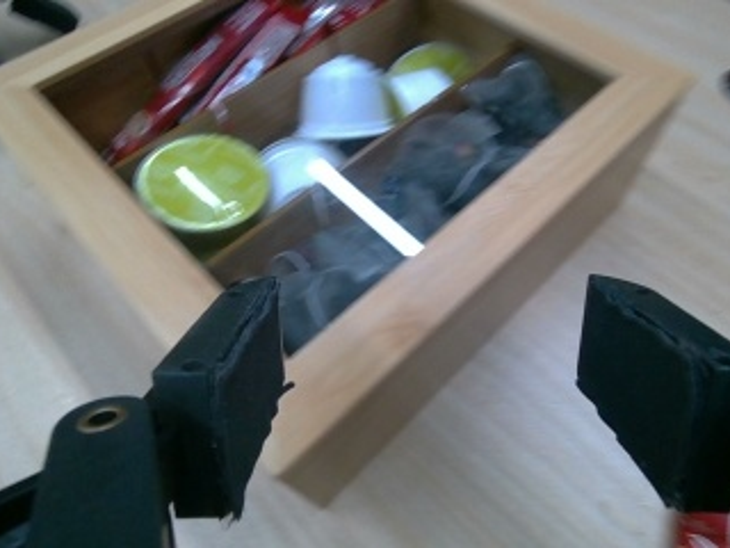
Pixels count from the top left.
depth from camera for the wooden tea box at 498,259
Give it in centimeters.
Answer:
It's roughly 17.0 cm from the lens.
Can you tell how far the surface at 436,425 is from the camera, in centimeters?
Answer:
That's 22.2 cm.
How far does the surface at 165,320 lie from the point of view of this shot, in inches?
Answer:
The depth is 6.5 in.
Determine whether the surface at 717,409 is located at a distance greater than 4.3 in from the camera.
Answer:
No
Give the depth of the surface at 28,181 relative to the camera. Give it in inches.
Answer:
The surface at 28,181 sits about 12.4 in away.
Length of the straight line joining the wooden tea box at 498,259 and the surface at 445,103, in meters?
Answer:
0.089 m or so.
